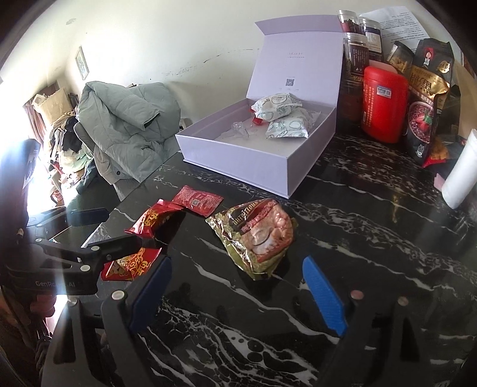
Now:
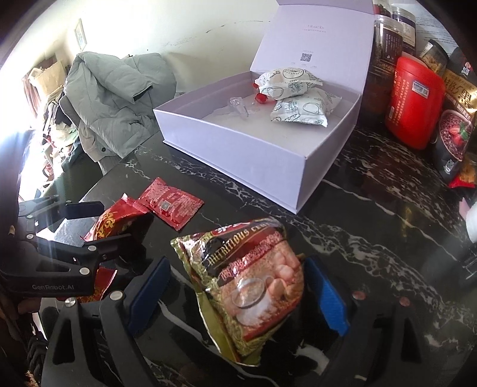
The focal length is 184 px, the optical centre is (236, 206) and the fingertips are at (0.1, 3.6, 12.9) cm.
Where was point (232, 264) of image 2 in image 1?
[248, 223]
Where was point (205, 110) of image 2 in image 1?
[215, 134]
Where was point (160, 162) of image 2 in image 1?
[184, 175]
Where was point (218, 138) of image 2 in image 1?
[229, 153]
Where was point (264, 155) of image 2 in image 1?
[262, 161]
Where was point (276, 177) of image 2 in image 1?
[272, 175]
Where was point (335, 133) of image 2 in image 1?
[311, 138]
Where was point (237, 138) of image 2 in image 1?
[243, 152]
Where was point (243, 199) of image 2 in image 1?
[251, 193]
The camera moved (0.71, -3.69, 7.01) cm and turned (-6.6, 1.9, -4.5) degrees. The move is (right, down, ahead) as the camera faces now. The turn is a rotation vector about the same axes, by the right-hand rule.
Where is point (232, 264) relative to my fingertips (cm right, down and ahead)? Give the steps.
Same point in image 1: (248, 223)
Lens distortion: small
With the camera's turn undone = (248, 223) rotated by (6.6, -1.9, 4.5) degrees = (241, 202)
Shift in y = 202 - 264 = -62 px
Pixels from centre = 202 - 206 = -4 px
Depth = (focal length * move down - pixels from centre * move ahead) / shift = (184 * (-3.69) - (-4) * 7.01) / (-62) = (-678.96 - (-28.04)) / (-62) = -650.92 / (-62) = 10.5 cm
Right of the camera: about -0.3 cm
Down from the camera: about 3.5 cm
From the fingertips = (right, down, depth) - fingertips = (-0.3, 3.5, 10.5) - (0.1, 3.6, 12.9) = (-0.4, -0.1, -2.4) cm
Between the fingers? yes
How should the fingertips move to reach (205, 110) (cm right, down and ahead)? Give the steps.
Same point in image 1: (215, 134)
Lens distortion: too large to triangulate
Depth: about 28.1 cm
Right of the camera: about -5.3 cm
Down from the camera: about -16.4 cm
From the fingertips = (right, down, depth) - fingertips = (-5.3, -16.4, 28.1) - (0.1, 3.6, 12.9) = (-5.4, -20.0, 15.2) cm
Between the fingers? no
